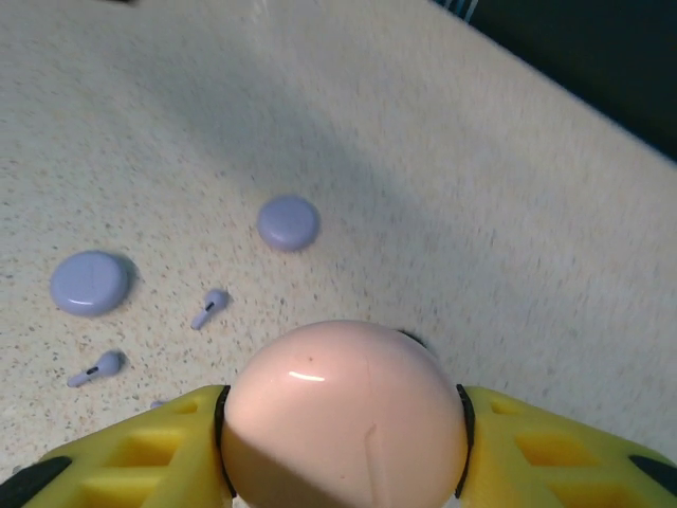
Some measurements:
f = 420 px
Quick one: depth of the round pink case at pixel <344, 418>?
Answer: That's 7.1 cm.
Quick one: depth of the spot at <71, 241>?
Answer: That's 32.1 cm.
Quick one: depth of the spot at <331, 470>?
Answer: That's 7.1 cm.
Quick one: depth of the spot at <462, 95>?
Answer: That's 47.9 cm.
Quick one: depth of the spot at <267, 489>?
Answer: That's 7.4 cm.
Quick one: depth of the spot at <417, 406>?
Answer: That's 7.1 cm.
